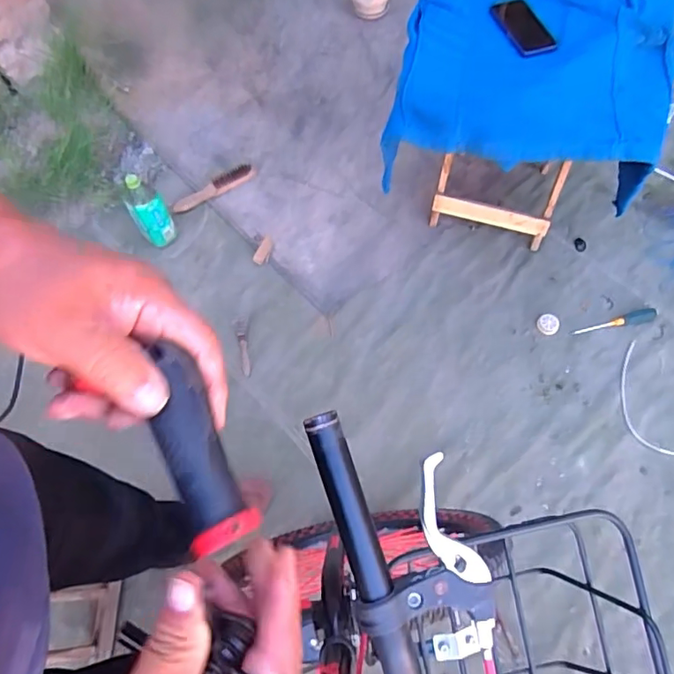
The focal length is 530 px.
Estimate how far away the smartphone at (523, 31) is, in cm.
102.7
